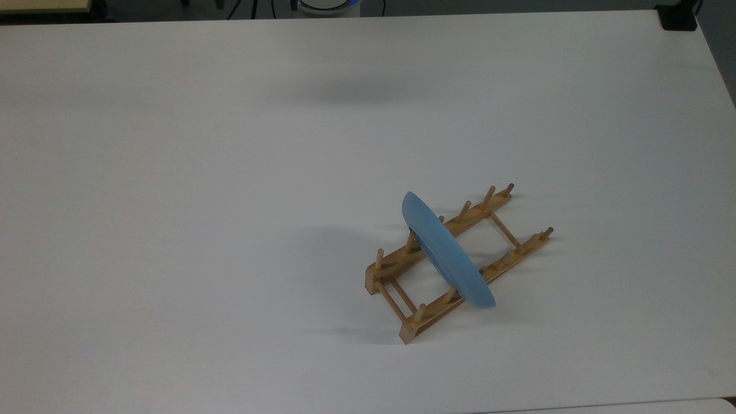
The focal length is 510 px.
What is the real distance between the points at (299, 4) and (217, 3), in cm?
10.0
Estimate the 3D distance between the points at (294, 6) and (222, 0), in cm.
9.2
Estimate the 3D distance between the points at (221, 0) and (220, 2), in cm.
0.6
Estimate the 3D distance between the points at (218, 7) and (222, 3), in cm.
0.9
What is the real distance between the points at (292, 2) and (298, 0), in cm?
0.8
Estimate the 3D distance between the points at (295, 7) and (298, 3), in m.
0.006
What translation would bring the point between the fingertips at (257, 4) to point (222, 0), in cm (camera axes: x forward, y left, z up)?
-0.4, 4.3, 0.4
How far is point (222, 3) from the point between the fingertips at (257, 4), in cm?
4.4
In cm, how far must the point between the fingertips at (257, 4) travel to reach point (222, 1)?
4.4
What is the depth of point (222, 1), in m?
0.644
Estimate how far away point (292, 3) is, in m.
0.633
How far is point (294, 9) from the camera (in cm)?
64.1
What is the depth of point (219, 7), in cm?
63.8
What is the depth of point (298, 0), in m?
0.634
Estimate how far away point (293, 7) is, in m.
0.639
